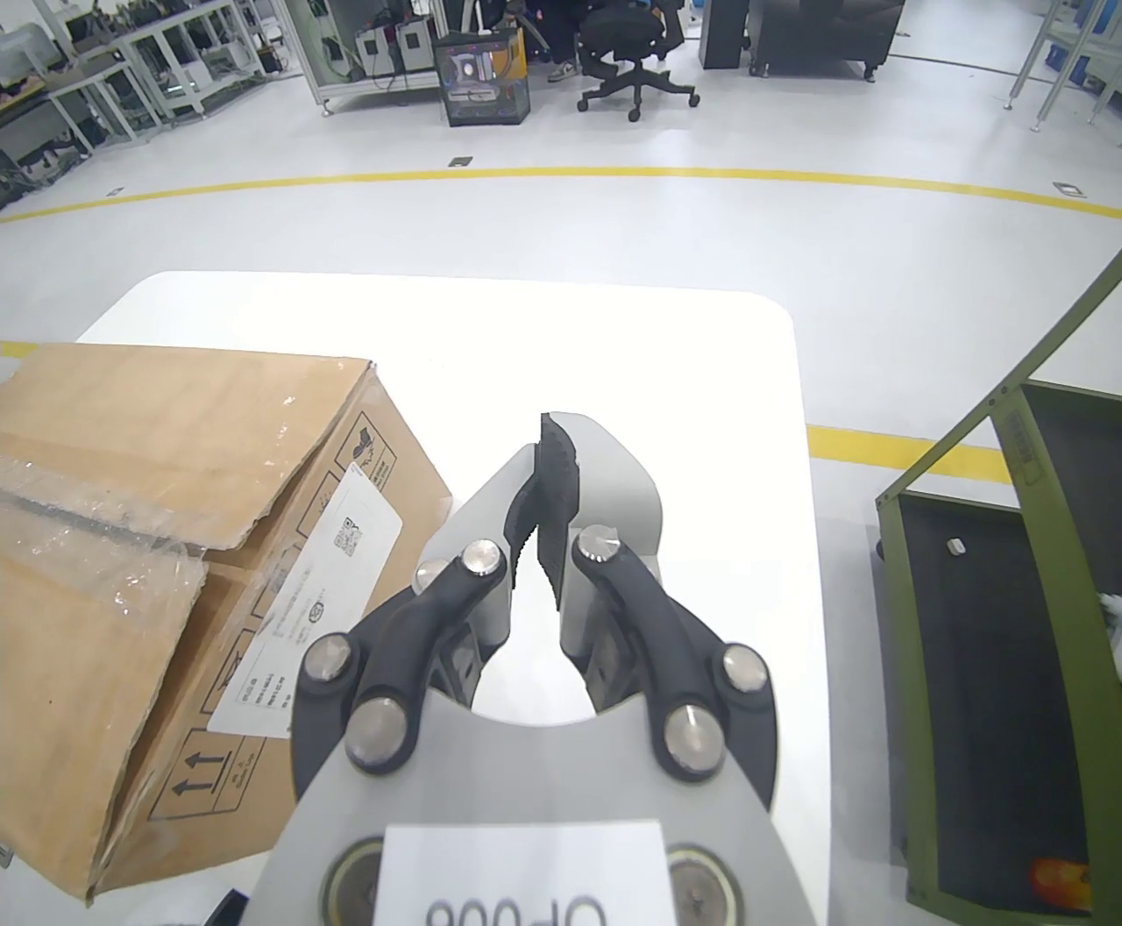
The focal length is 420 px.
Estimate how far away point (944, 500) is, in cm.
78.4
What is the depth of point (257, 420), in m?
0.22
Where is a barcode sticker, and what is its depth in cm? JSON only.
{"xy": [333, 577], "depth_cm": 22.4}
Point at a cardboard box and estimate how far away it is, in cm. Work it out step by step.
Pixel: (165, 483)
Edges: (225, 352), (225, 861)
Apparent size = 861 − 352 = 509 px
Actual size ≈ 26.6 cm
Depth = focal length × actual size ÷ apparent size = 420 × 26.6 ÷ 509 = 21.9 cm
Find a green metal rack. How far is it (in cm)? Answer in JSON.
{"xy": [991, 612], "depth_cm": 68.3}
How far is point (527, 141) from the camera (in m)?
2.28
